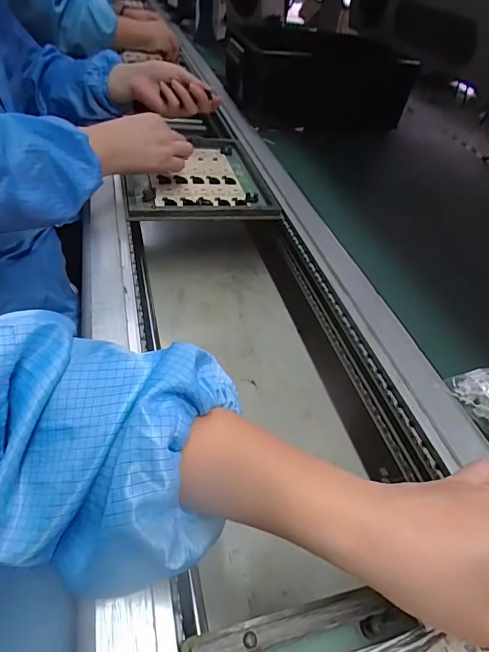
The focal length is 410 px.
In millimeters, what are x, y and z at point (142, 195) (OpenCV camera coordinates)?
(-138, -177, 553)

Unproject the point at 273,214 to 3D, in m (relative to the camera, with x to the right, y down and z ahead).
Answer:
(0.039, -0.150, 0.550)

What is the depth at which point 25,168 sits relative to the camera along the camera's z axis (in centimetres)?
38.9

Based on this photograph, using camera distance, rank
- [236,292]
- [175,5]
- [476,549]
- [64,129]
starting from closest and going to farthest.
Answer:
[476,549] → [64,129] → [236,292] → [175,5]

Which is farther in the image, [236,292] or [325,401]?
[236,292]

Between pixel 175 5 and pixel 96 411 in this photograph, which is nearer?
pixel 96 411

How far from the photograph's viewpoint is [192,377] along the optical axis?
22.0 cm

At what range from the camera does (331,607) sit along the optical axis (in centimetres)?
22.8

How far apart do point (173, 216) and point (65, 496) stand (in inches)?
15.15

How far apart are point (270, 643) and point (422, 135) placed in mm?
945

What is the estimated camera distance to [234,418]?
9.53 inches

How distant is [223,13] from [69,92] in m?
0.81

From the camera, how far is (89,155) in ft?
1.39

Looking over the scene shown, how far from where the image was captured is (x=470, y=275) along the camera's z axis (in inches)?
27.17

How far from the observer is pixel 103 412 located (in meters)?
0.22

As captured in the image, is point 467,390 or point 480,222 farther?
point 480,222

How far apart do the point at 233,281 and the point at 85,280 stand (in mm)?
247

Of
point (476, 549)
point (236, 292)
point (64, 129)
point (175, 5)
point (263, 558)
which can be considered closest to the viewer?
point (476, 549)

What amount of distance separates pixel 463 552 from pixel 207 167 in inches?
23.02

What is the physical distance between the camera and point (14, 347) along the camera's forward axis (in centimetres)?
21.4

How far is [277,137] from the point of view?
769mm

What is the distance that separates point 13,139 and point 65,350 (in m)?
0.27

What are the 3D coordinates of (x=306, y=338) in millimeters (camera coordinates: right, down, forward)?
(82, 16, 535)
